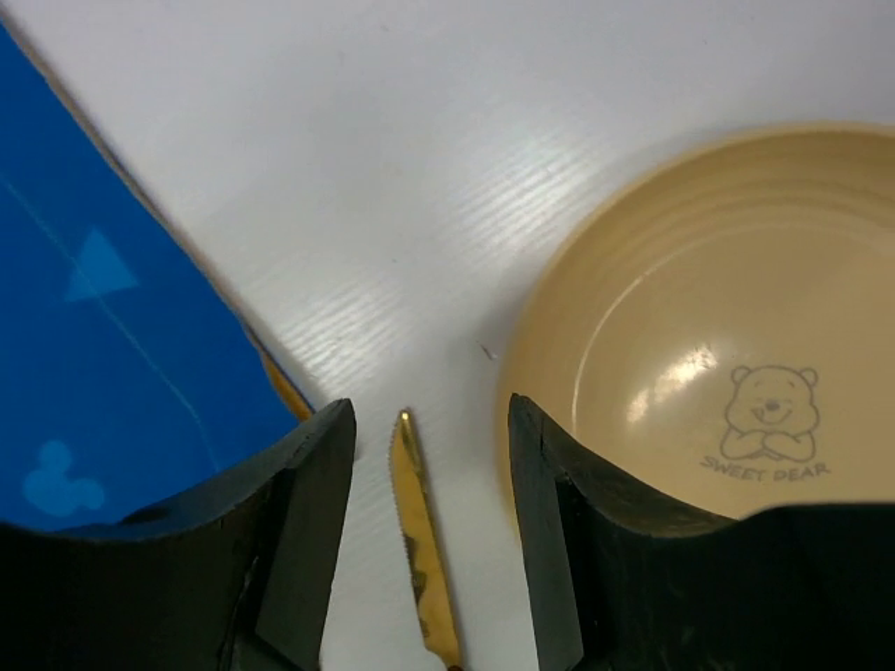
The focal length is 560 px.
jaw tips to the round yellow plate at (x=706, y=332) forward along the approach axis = 2 inches
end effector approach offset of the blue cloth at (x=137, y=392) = 2 inches
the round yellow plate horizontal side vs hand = right
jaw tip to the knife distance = 3 inches
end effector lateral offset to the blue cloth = 5 inches to the left
